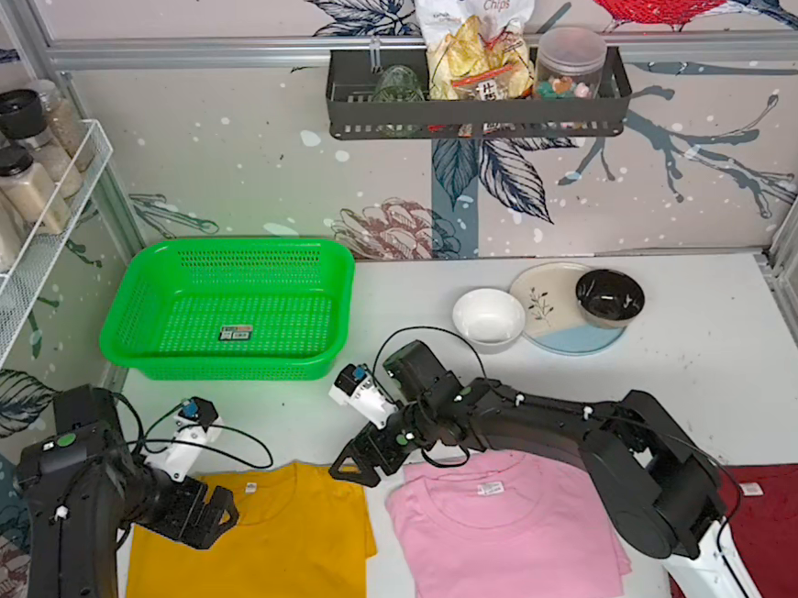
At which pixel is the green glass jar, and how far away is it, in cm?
(394, 83), 91.6 cm
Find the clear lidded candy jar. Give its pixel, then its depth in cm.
(570, 58), 83.2 cm
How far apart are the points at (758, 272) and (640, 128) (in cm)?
35.8
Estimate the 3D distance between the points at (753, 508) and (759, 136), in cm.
60.9
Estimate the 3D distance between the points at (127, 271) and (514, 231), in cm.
67.4
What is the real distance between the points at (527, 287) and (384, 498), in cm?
45.9
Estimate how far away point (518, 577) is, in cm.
86.0
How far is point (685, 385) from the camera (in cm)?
107.7
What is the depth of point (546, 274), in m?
1.21
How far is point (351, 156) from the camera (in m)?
1.13
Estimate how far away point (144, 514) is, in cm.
68.0
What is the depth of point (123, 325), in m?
1.05
